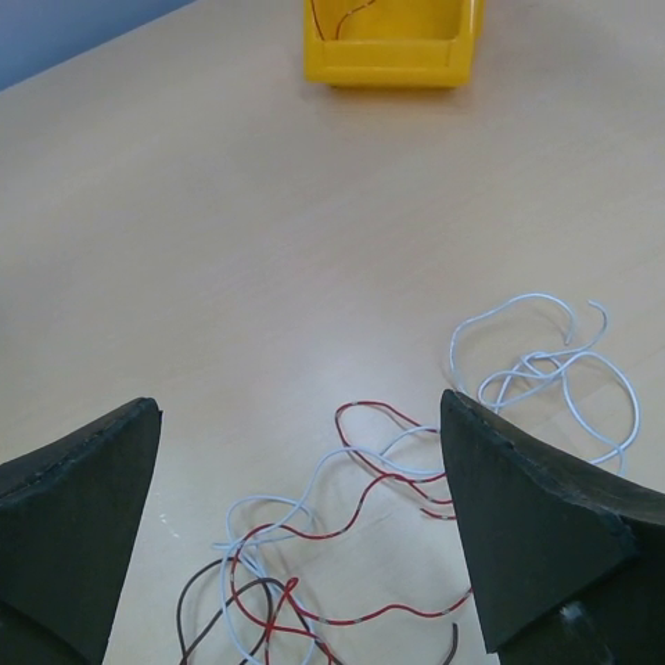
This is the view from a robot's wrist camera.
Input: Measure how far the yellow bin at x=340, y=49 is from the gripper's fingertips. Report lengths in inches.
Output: 13 inches
